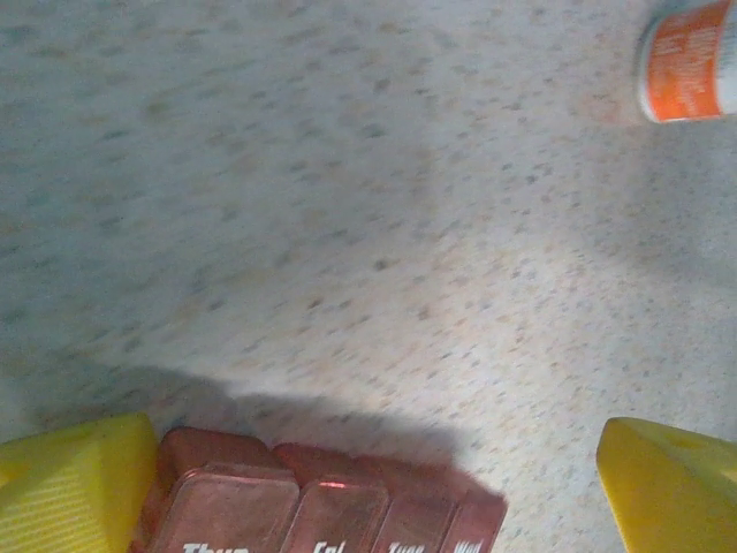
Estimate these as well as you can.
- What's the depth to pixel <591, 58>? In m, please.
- Approximately 0.169 m
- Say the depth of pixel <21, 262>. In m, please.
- Approximately 0.081 m
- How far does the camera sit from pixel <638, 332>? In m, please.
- Approximately 0.234 m
